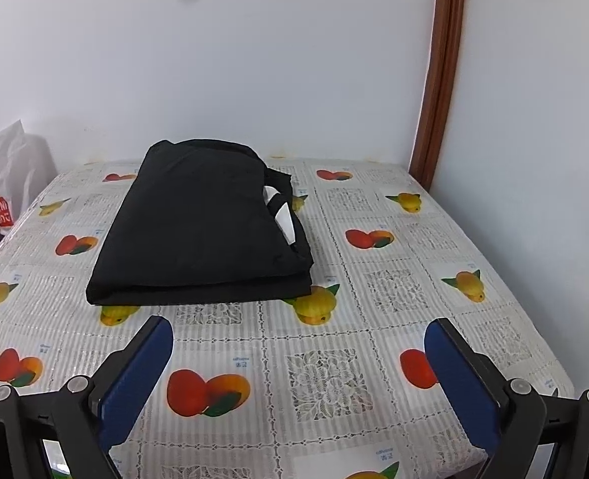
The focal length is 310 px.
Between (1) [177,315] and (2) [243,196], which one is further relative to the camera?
(2) [243,196]

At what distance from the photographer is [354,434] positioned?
0.25m

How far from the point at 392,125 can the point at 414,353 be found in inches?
23.60

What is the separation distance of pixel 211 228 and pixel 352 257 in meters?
0.21

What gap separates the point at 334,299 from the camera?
38.8cm

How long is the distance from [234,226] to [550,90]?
1.819ft

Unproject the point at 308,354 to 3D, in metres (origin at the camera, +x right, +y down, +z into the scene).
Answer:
(0.014, 0.124, 0.319)

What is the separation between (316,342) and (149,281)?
0.20m

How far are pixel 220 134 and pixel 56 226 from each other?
1.392 ft

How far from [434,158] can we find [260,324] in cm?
63.5

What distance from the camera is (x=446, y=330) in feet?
0.31

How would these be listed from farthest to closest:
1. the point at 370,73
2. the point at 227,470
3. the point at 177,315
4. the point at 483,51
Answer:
the point at 370,73 → the point at 483,51 → the point at 177,315 → the point at 227,470

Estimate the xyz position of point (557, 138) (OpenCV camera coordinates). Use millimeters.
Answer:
(429, -162, 351)

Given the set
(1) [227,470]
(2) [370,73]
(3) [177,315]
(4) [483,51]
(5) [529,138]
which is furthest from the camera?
(2) [370,73]

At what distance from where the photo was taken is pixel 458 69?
57.7 cm

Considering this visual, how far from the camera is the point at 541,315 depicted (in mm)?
409

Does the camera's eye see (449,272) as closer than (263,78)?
Yes

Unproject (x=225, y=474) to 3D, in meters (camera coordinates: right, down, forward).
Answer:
(-0.061, 0.204, 0.208)

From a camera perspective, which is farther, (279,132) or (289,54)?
(279,132)

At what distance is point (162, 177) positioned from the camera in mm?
462

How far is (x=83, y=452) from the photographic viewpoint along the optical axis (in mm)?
42

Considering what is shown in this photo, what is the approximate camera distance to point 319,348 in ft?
1.07

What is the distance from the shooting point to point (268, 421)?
25.3 centimetres
